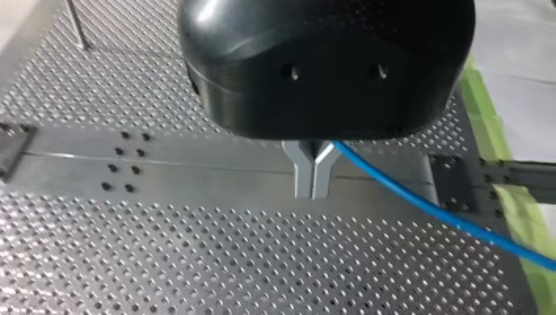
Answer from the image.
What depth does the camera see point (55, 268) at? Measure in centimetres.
About 46 centimetres
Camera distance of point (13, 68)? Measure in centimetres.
About 65 centimetres
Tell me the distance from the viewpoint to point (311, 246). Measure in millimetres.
About 498 millimetres
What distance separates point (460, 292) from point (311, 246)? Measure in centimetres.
About 19 centimetres
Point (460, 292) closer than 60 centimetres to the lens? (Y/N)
Y
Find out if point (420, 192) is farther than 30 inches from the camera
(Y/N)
N
